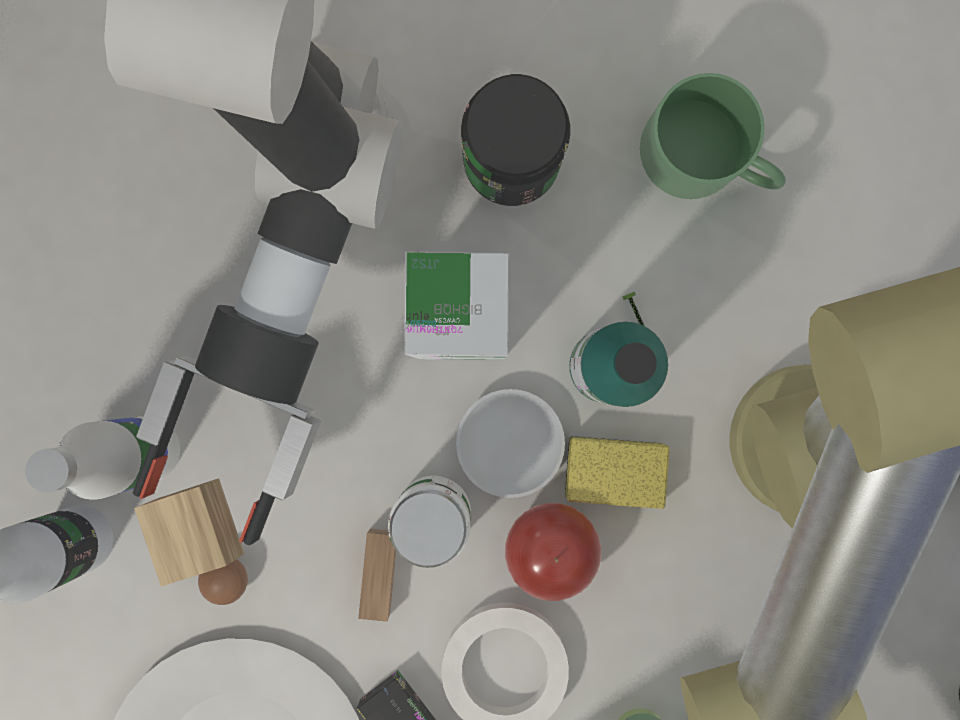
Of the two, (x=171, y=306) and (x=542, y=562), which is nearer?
(x=542, y=562)

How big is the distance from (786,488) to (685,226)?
0.856 feet

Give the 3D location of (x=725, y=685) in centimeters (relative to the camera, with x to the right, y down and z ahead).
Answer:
(17.9, 23.8, 81.6)

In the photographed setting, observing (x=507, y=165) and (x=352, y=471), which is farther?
(x=352, y=471)

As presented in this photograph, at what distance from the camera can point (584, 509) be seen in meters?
1.00

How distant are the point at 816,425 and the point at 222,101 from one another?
0.48 m

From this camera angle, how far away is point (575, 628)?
1.00 metres

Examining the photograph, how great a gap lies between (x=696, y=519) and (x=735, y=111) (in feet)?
1.19

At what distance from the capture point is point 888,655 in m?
1.00

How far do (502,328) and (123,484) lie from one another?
32.2 centimetres

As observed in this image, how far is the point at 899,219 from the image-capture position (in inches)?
39.55

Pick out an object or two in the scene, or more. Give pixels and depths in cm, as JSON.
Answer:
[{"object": "bottle", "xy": [619, 364], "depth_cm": 81.0}, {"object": "jar", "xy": [430, 521], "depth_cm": 88.5}]

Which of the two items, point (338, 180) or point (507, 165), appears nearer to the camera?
point (338, 180)

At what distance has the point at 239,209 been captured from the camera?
39.58 inches

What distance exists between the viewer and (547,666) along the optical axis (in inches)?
38.97

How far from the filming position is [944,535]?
1000 millimetres

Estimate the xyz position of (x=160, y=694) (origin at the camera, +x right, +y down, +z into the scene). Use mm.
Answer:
(-282, 296, 987)

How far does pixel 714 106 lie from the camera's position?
3.289 feet
